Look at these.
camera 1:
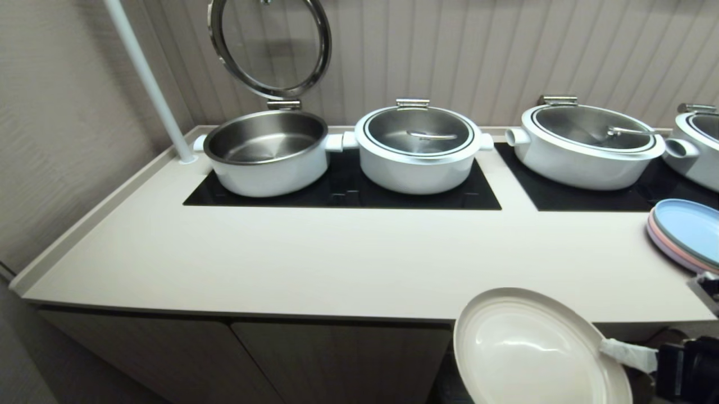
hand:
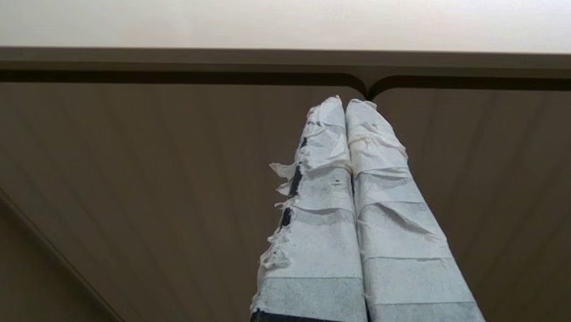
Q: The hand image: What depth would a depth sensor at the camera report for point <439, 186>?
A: 46.5 cm
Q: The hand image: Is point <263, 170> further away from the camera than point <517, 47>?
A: Yes
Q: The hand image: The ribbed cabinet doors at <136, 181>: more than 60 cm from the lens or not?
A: No
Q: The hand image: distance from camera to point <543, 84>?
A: 35.8 cm
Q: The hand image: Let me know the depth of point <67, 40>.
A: 37.0 cm
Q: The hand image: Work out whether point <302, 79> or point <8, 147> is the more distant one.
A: Point <8, 147>
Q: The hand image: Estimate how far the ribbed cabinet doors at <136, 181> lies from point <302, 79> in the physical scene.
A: 22.7 cm
